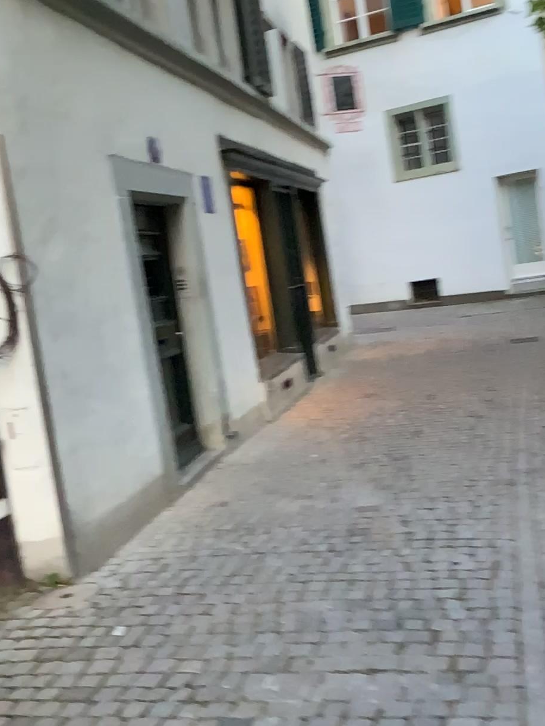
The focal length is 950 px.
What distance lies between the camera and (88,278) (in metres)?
4.89

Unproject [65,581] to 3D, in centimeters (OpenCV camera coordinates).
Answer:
(-93, 99, 440)

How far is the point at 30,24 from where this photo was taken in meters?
4.52

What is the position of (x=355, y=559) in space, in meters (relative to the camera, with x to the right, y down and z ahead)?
(0.37, 0.86, 4.20)

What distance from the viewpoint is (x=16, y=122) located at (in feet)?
14.3

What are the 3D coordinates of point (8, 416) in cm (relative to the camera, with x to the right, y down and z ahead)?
(-119, 24, 435)

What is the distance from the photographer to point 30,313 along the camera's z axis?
4.29 m

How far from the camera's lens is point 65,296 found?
4.61 m

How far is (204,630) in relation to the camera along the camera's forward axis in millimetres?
3606

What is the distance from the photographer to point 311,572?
4.10 m

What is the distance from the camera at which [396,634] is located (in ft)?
10.9

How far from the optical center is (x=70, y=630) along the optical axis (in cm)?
378
